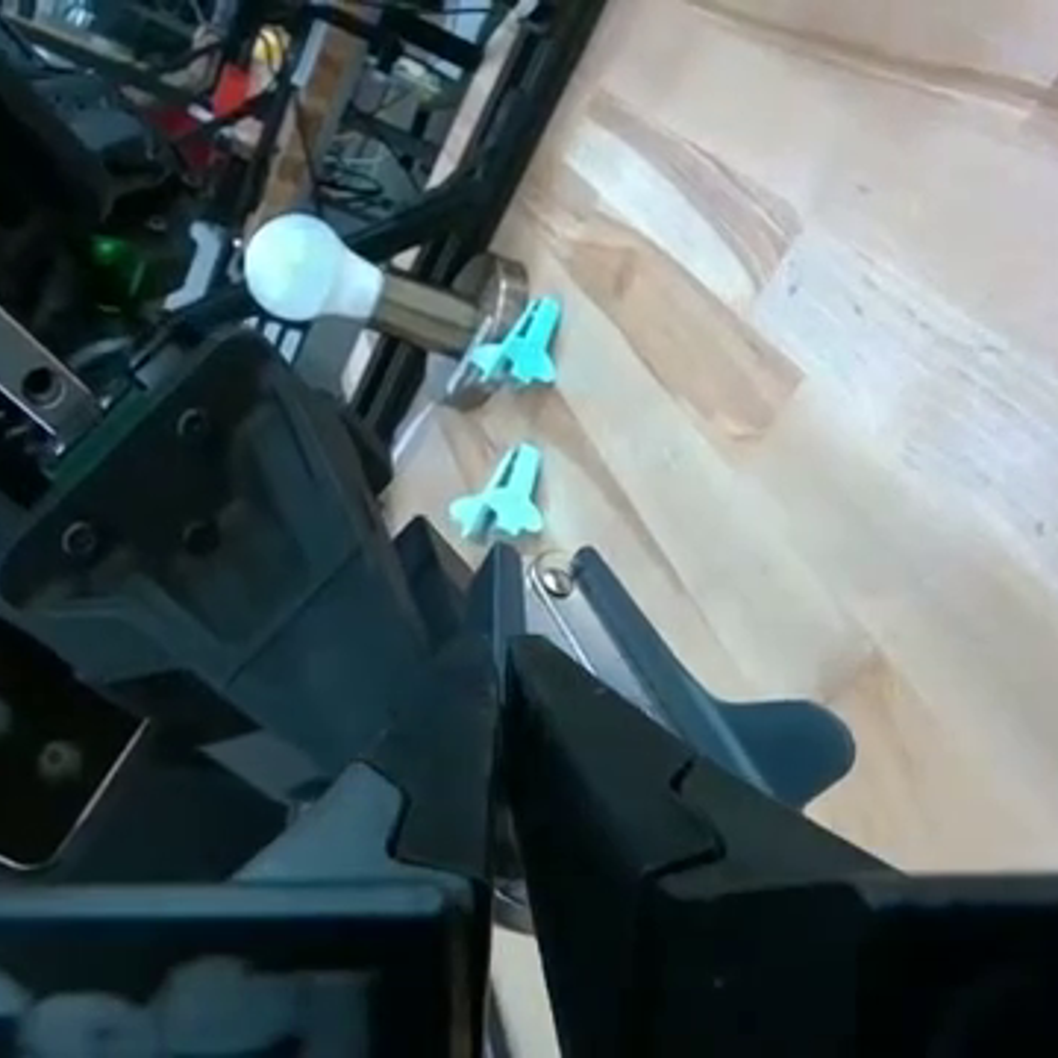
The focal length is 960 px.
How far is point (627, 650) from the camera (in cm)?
12.8
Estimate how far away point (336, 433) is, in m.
0.15
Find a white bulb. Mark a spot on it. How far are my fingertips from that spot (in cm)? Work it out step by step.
Where the fingertips would meet: pixel (518, 685), depth ≈ 10.9 cm
White bulb: pixel (310, 277), depth ≈ 53.3 cm
Forward = object depth - fingertip depth = 53.3 - 10.9 = 42.4 cm
Right of the fingertips ≈ -7.5 cm
Down from the fingertips ≈ -15.5 cm
Straight-line distance = √(forward² + right² + down²) = √(42.4² + (-7.5)² + (-15.5)²) = 45.8 cm
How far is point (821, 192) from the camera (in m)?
0.35
